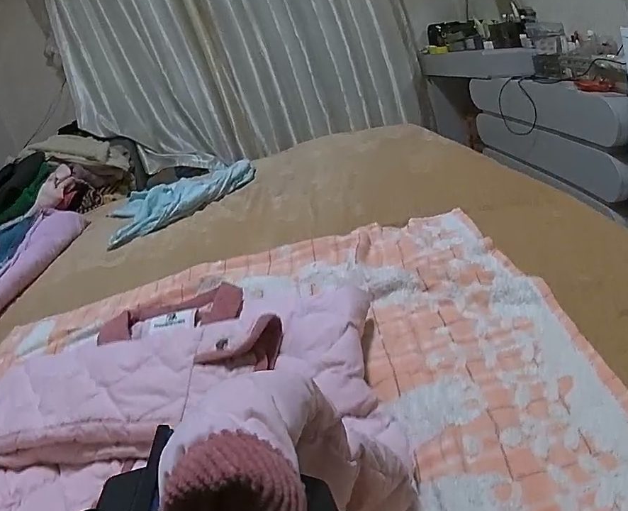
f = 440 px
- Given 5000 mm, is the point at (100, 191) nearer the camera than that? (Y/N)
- Y.
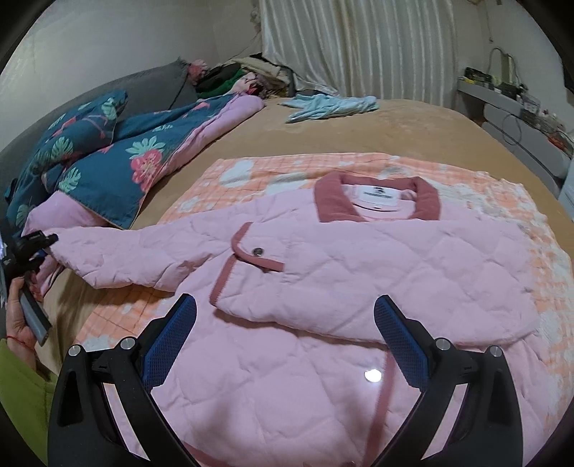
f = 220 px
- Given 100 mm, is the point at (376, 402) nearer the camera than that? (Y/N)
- N.
